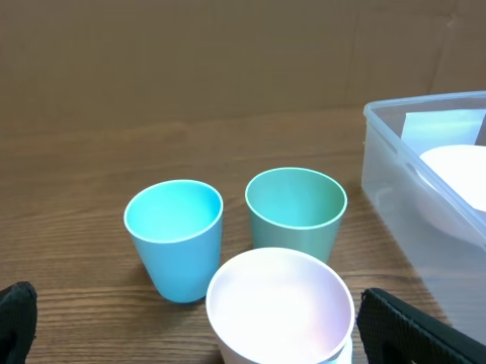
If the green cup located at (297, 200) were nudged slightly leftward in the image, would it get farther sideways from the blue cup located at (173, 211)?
no
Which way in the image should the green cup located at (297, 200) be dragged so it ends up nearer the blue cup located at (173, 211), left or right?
left
